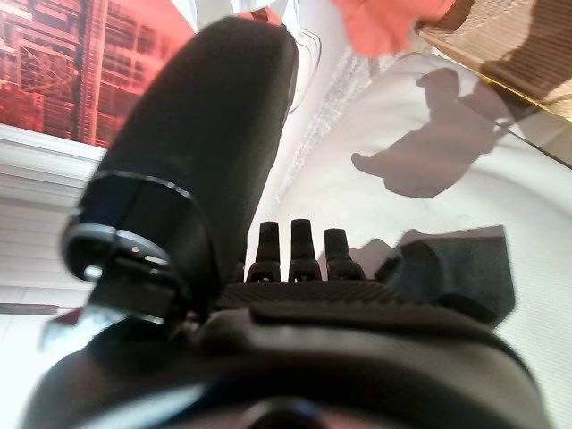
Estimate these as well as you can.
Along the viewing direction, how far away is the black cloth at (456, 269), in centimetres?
24.5 cm

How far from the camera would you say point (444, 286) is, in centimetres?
23.7 cm

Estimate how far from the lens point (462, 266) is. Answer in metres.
0.245 m

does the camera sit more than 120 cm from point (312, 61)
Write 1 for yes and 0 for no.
1

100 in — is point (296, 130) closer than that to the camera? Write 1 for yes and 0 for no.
1

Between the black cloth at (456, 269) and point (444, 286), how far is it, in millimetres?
21 mm

